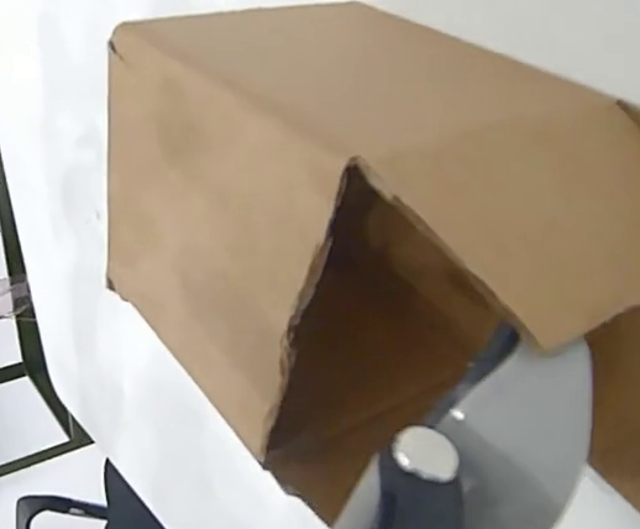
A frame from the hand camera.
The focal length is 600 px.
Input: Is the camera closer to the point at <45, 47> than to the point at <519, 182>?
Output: no
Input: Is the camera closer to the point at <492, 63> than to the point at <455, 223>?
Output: no
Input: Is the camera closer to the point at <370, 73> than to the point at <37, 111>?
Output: yes
